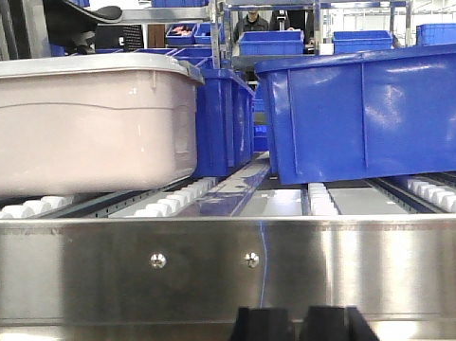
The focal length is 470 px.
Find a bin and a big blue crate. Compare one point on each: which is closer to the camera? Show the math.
Bin: pixel (83, 122), depth ≈ 50.6 cm
Big blue crate: pixel (436, 103), depth ≈ 62.8 cm
Comparison: 50.6 < 62.8
Closer to the camera: bin
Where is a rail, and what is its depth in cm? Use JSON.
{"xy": [369, 266], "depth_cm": 28.6}
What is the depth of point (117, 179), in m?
0.526
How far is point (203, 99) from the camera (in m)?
0.694
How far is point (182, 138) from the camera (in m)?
0.588
